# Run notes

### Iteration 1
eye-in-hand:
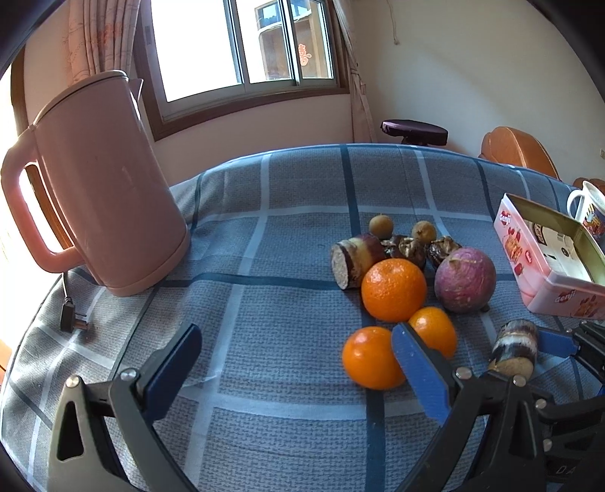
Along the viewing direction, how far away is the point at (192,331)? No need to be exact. The point at (192,331) sits about 10 centimeters away.
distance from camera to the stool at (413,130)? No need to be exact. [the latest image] I'd estimate 146 centimeters.

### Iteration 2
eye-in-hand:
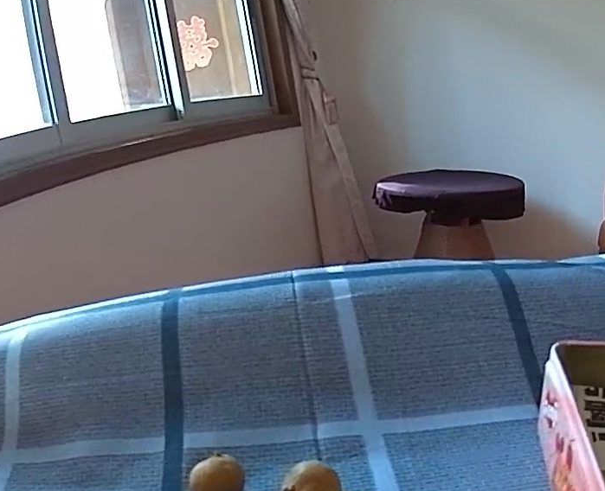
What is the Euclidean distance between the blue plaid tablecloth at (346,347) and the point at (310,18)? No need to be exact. 224 centimeters
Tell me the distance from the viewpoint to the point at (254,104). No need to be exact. It's about 215 centimeters away.
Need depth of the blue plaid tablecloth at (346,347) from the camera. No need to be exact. 30 centimeters, roughly.

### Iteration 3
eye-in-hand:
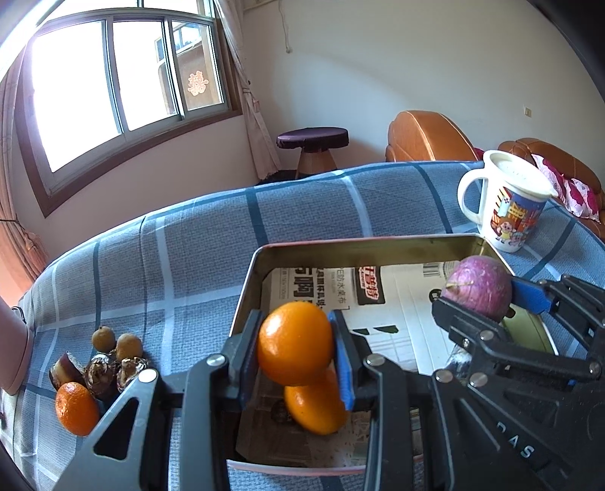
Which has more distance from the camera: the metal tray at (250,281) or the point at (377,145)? The point at (377,145) is further away.
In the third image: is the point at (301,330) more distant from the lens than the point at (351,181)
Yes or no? no
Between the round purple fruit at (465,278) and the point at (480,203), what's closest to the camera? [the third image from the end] The nearer one is the round purple fruit at (465,278).
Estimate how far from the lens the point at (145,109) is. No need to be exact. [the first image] 63 centimeters, roughly.
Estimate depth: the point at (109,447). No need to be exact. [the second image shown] 26 centimeters from the camera.
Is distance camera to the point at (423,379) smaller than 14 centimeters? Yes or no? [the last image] yes
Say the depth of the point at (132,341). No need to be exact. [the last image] Its depth is about 15 centimeters.
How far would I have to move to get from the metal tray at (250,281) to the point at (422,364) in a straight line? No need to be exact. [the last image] They're about 13 centimeters apart.
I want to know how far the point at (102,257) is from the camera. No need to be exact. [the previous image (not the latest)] I'd say 134 centimeters.
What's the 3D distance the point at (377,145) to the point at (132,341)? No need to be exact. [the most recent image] Somewhere around 242 centimeters.
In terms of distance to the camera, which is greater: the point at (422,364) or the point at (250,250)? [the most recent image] The point at (250,250), by depth.
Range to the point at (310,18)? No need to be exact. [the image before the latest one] I'd say 225 centimeters.
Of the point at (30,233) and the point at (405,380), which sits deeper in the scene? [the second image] The point at (30,233) is farther.
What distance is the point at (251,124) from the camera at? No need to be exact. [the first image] Approximately 110 centimeters.
